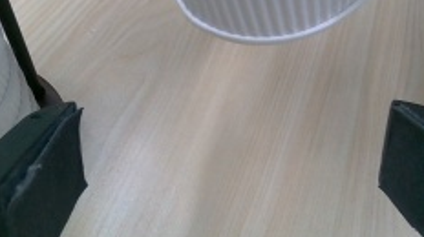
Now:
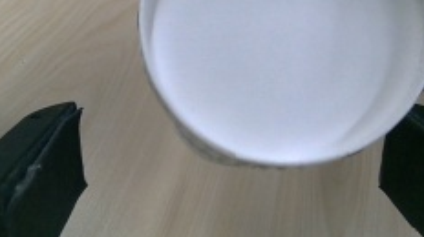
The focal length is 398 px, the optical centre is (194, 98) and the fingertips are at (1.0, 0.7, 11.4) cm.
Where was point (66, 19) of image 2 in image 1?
out of view
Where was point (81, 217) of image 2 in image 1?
[150, 179]
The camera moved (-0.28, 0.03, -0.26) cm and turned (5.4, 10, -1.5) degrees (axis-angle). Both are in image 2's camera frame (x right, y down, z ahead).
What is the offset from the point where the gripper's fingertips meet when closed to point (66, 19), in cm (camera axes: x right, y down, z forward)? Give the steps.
Same point in image 1: out of view, so can't triangulate
Depth by eye ≈ 28.5 cm
Right of the camera = (x − centre x) × depth ÷ focal length = (66 − 194) × 28.5 ÷ 398 = -9.2 cm
Down from the camera = (y − centre y) × depth ÷ focal length = (19 − 98) × 28.5 ÷ 398 = -5.7 cm
From the fingertips = (right, down, depth) − fingertips = (-9.2, -5.7, 28.5) − (1.0, 0.7, 11.4) = (-10.2, -6.4, 17.1) cm
Would closing now pinch that exact spot? no
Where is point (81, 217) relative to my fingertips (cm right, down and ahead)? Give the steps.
Same point in image 1: (150, 179)
Lens distortion: small
With the camera's turn undone = (150, 179) rotated by (-5.4, -10, 1.5) degrees = (73, 221)
Shift in x = 73 − 81 = -8 px, too small to triangulate
Depth by eye ≈ 19.1 cm
Right of the camera = (x − centre x) × depth ÷ focal length = (81 − 194) × 19.1 ÷ 398 = -5.4 cm
Down from the camera = (y − centre y) × depth ÷ focal length = (217 − 98) × 19.1 ÷ 398 = 5.7 cm
From the fingertips = (right, down, depth) − fingertips = (-5.4, 5.7, 19.1) − (1.0, 0.7, 11.4) = (-6.4, 5.0, 7.7) cm
Would closing now pinch that exact spot? no
